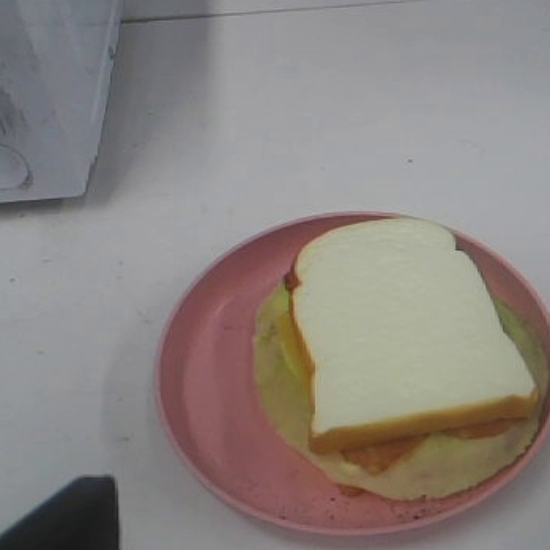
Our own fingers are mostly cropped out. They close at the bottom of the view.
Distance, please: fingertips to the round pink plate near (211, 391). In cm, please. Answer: 31.4 centimetres
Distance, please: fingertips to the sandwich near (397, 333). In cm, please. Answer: 27.1 centimetres
